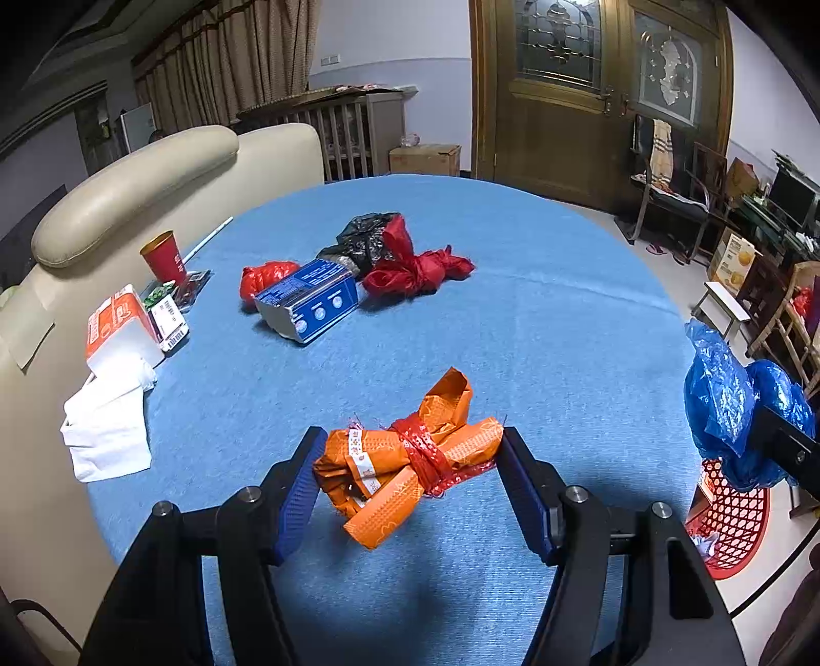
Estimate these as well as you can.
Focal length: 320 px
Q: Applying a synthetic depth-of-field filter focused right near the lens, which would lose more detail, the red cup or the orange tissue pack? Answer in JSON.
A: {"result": "the red cup"}
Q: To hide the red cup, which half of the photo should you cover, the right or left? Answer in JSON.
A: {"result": "left"}
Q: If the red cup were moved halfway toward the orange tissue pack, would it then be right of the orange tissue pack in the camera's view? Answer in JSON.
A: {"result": "no"}
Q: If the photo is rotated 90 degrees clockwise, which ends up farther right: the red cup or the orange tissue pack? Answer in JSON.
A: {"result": "the red cup"}
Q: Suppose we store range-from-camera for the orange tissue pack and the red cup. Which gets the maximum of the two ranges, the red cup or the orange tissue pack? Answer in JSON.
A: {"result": "the red cup"}
